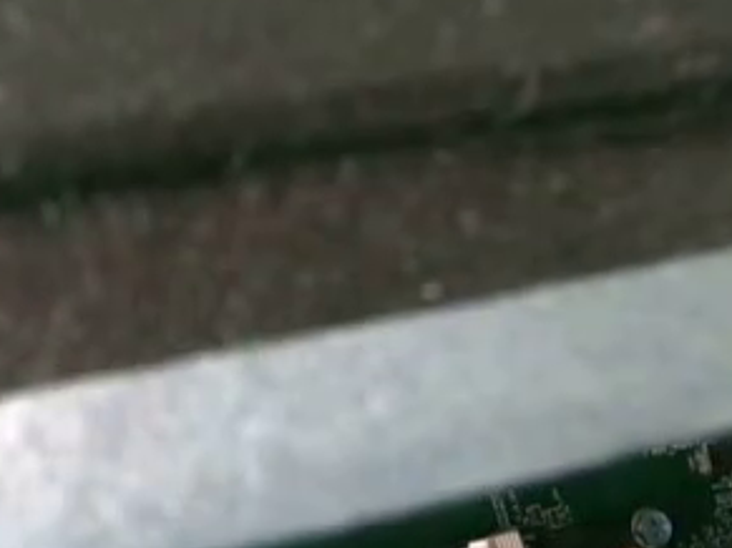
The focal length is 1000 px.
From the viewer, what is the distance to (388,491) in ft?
0.087

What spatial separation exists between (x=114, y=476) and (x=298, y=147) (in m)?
0.011

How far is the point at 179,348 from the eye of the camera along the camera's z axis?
0.026 meters

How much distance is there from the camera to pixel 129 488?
2.4 cm

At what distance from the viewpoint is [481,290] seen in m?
0.029

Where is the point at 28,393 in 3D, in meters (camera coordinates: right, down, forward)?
(-0.009, 0.003, 0.024)

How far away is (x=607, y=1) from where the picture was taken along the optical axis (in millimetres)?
32

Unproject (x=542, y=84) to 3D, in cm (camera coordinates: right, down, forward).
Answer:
(0.5, -0.6, 3.1)

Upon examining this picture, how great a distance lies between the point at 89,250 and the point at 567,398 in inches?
0.55

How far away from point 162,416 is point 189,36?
11 millimetres

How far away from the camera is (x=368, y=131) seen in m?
0.029

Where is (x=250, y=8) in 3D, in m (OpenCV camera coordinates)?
(-0.003, -0.007, 0.028)

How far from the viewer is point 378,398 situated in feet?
0.089

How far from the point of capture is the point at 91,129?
0.085 feet

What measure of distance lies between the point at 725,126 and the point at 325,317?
0.050 feet

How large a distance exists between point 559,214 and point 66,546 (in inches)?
0.68

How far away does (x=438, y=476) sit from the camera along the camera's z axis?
2.7cm
